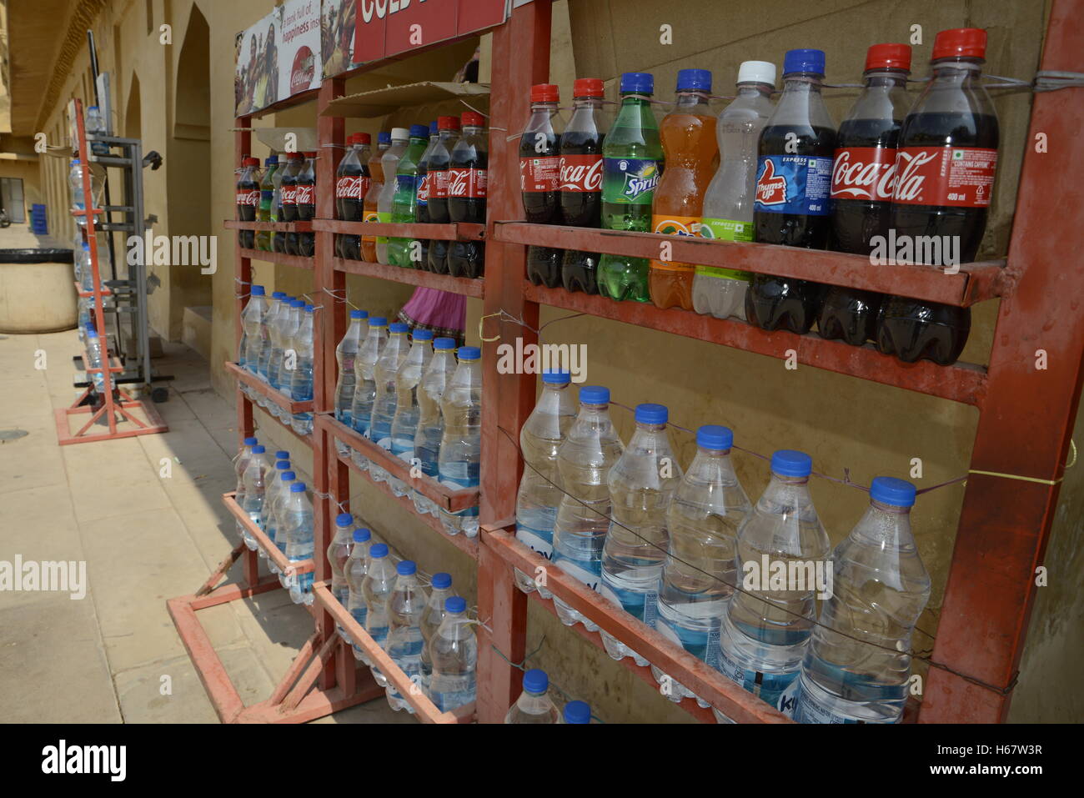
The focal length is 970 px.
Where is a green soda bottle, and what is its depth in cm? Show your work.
Location: (629, 184)
Opposite edges: (622, 297), (638, 72)
Size in pixels = sqrt((638 - 622)**2 + (297 - 72)**2) = 226 px
True size ~ 20.3 cm
Depth = focal length * true size / size in pixels = 970 * 20.3 / 226 = 87.1 cm
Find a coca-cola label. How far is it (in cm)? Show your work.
Location: (944, 176)
Opposite edges: (895, 177), (993, 176)
Size in pixels = sqrt((993 - 895)**2 + (177 - 176)**2) = 98 px
True size ~ 6.4 cm
Depth = focal length * true size / size in pixels = 970 * 6.4 / 98 = 63.3 cm
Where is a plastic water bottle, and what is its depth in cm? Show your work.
Location: (701, 549)
Opposite edges: (680, 700), (719, 426)
Size in pixels = sqrt((719 - 680)**2 + (700 - 426)**2) = 277 px
True size ~ 25.2 cm
Depth = focal length * true size / size in pixels = 970 * 25.2 / 277 = 88.2 cm
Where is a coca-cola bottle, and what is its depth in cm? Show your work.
Location: (942, 191)
Opposite edges: (920, 357), (965, 28)
Size in pixels = sqrt((965 - 920)**2 + (357 - 28)**2) = 332 px
True size ~ 22.2 cm
Depth = focal length * true size / size in pixels = 970 * 22.2 / 332 = 64.9 cm
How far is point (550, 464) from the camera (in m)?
1.07
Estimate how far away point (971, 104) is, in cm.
64.5
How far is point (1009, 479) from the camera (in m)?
0.65
